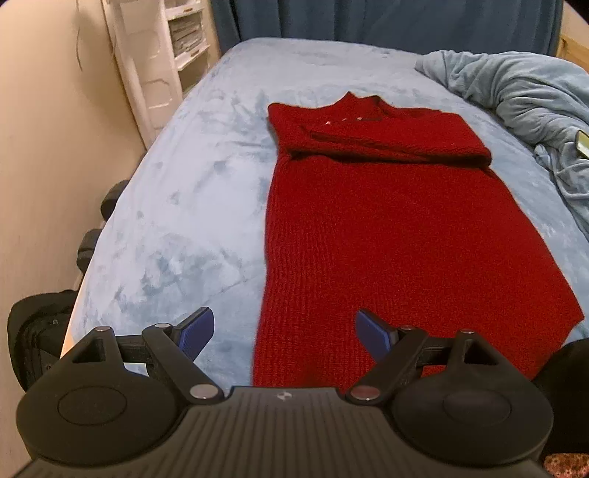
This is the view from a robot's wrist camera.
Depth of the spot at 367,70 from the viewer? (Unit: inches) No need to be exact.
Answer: 32 inches.
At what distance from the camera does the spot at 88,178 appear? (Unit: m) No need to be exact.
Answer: 0.75 meters.
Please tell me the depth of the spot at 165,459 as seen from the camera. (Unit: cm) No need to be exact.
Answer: 4 centimeters.
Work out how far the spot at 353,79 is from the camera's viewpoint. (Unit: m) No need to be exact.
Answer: 0.73 meters.
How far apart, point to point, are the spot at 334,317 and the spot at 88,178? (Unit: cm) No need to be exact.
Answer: 95 centimeters.
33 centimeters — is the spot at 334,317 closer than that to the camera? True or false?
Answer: True.
